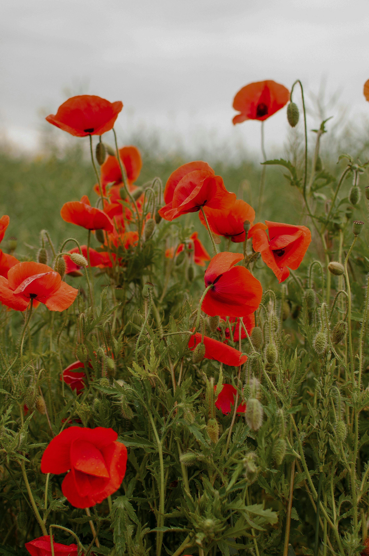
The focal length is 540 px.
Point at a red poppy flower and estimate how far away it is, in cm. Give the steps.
Position in the image: (86, 463)
Edges: (52, 440), (119, 486)
Span in the image = √((119 − 52)² + (486 − 440)²) = 81 px
Actual span ≈ 6.0 cm
Distance = focal length × actual span / span in the image = 540 × 6.0 / 81 = 40.0 cm
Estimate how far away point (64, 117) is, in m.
0.554
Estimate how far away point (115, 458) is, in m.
0.401
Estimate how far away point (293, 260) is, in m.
0.463
